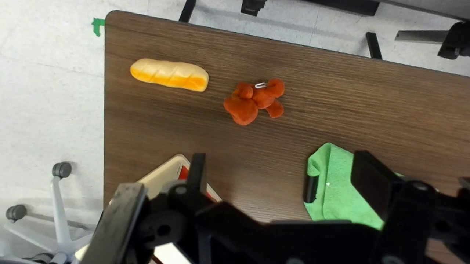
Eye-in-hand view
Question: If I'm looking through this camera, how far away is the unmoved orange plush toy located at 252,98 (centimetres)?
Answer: 33.2 centimetres

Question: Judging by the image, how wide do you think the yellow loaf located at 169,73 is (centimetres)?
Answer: 3.2 centimetres

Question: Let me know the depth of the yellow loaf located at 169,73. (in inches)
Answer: 13.5 inches

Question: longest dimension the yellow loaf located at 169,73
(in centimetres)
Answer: 10.1 centimetres

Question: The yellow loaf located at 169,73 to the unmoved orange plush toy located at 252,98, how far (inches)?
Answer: 4.4 inches

